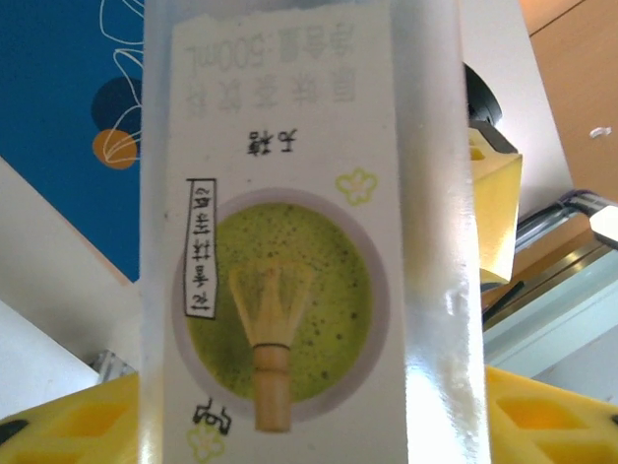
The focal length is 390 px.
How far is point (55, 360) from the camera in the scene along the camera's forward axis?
0.590 m

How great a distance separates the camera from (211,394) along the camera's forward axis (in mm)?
50

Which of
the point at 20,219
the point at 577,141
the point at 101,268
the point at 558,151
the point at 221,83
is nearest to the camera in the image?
the point at 221,83

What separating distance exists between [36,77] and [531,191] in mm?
882

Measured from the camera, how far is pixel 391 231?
0.050m

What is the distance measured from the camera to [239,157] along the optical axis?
2.12 inches

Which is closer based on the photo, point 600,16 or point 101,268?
point 101,268

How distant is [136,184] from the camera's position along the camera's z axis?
0.608 m

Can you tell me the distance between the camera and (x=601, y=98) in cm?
104.6

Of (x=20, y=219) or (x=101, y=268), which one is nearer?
(x=20, y=219)

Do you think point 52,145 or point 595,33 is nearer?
point 52,145

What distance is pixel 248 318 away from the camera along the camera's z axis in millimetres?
51

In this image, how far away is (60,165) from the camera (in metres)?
0.572

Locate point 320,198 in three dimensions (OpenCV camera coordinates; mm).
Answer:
(1, -4, 51)

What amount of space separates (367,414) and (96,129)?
63.2 centimetres

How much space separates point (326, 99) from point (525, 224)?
0.932 metres

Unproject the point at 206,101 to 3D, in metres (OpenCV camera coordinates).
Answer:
(-0.015, -0.019, 0.056)

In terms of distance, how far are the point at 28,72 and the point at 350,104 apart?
63.9cm

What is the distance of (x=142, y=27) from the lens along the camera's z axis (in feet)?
1.741

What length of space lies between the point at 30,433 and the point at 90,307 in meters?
0.702

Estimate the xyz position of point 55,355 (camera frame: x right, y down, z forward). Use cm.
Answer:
(-39.3, 19.1, 59.5)

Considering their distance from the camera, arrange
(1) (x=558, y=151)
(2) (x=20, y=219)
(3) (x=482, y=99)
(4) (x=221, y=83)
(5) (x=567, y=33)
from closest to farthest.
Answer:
(4) (x=221, y=83) < (3) (x=482, y=99) < (2) (x=20, y=219) < (1) (x=558, y=151) < (5) (x=567, y=33)

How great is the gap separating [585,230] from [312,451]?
4.350 ft
